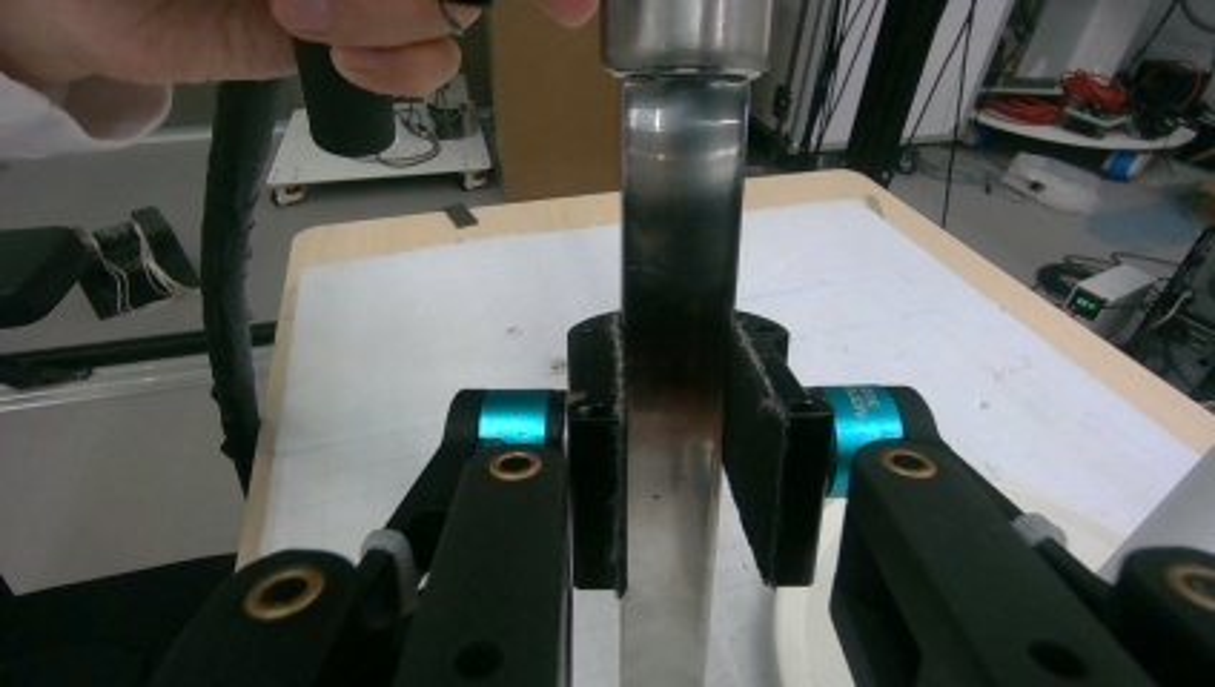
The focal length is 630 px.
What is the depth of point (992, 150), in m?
2.509
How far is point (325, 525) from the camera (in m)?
0.304
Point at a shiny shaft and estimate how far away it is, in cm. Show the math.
Pixel: (686, 110)
Endpoints: (627, 380), (724, 383)
Span in pixels = √((724 - 627)² + (383 - 380)²) = 97 px
Real span ≈ 1.3 cm
Depth = focal length × real span / span in pixels = 630 × 1.3 / 97 = 8.4 cm
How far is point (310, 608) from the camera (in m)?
0.052
